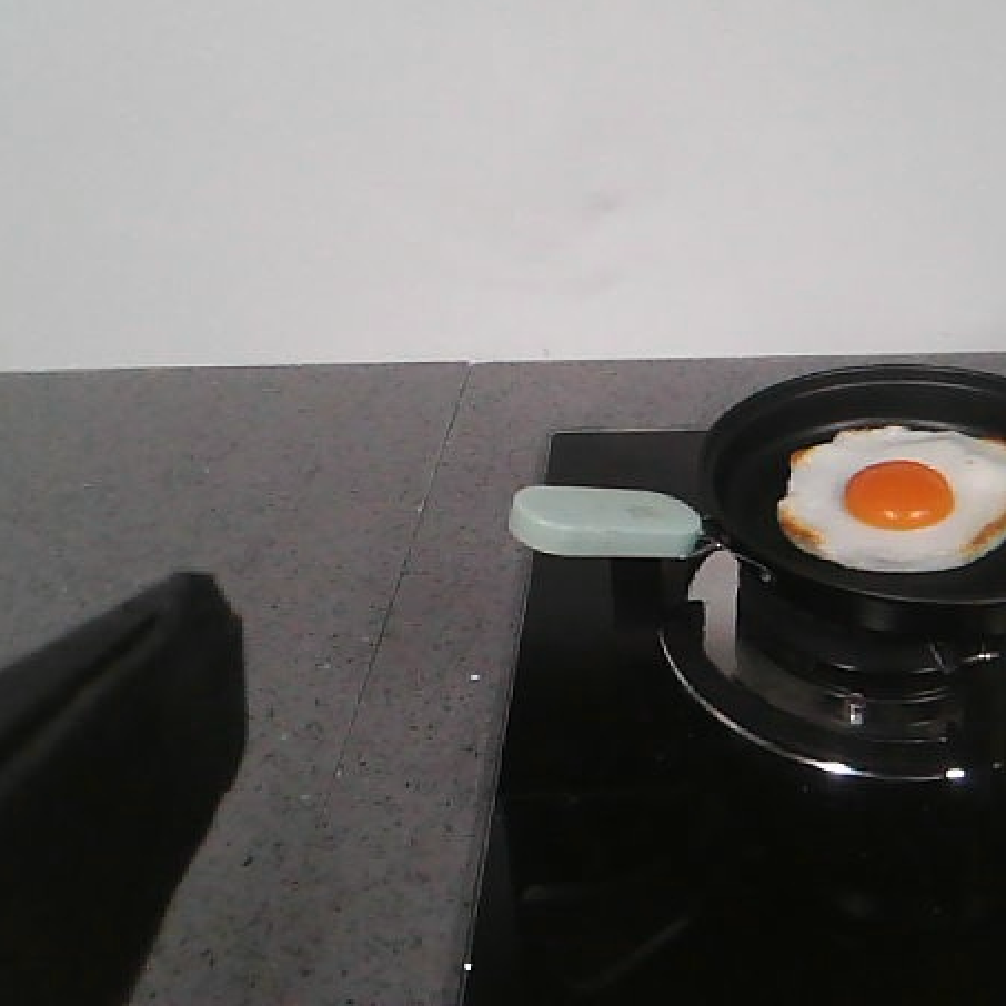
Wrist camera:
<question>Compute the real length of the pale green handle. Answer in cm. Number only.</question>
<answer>6.3</answer>
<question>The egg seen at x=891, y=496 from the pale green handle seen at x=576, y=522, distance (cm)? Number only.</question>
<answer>13.7</answer>
